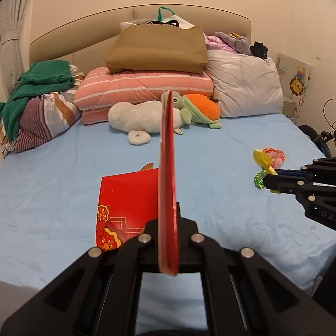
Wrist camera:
The range from the camera to pixel column 43, row 118 is 51.0 cm.
The blue bed sheet at column 41, row 194 is at a depth of 39.4 cm.
Pixel column 75, row 232 and the blue bed sheet at column 41, row 194 are 21.8 cm apart.
Measured point to point, pixel column 286, row 160 and pixel column 198, row 162 are 35.2 cm apart.
